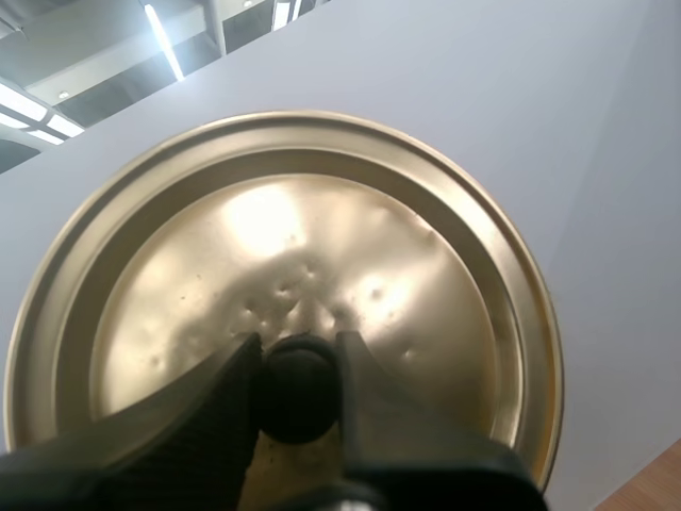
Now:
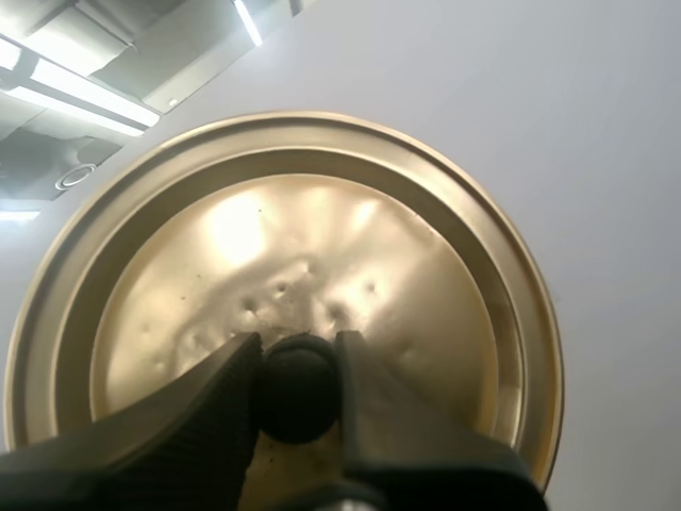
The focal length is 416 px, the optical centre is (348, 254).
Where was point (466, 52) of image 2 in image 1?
[342, 109]
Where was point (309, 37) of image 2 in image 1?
[216, 80]
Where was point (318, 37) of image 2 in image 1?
[224, 81]
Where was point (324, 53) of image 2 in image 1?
[227, 94]
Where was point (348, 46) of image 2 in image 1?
[248, 91]
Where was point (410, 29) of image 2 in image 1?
[299, 85]
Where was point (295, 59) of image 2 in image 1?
[202, 96]
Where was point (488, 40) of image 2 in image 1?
[359, 102]
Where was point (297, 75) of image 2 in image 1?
[203, 109]
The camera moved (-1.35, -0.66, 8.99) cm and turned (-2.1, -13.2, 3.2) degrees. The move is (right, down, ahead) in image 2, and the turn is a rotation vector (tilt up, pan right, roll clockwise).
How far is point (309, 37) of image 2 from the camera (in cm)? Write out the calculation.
Same point in image 1: (216, 80)
Lens distortion: small
With the camera's turn undone = (216, 80) rotated by (2.1, 13.2, -3.2) degrees = (305, 75)
Parallax in y = 75 − 37 = 38 px
Pixels from centre = 75 − 254 = -179 px
Depth = (focal length × move down − pixels from centre × move ahead) ÷ parallax = (416 × (-0.66) − (-179) × 8.99) ÷ 38 = (-274.56 − (-1609.21)) ÷ 38 = 1334.65 ÷ 38 = 35.1 cm
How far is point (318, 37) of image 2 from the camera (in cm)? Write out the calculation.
Same point in image 1: (224, 81)
Lens distortion: small
With the camera's turn undone = (224, 81) rotated by (2.1, 13.2, -3.2) degrees = (313, 75)
Parallax in y = 75 − 37 = 38 px
Pixels from centre = 75 − 254 = -179 px
Depth = (focal length × move down − pixels from centre × move ahead) ÷ parallax = (416 × (-0.66) − (-179) × 8.99) ÷ 38 = (-274.56 − (-1609.21)) ÷ 38 = 1334.65 ÷ 38 = 35.1 cm
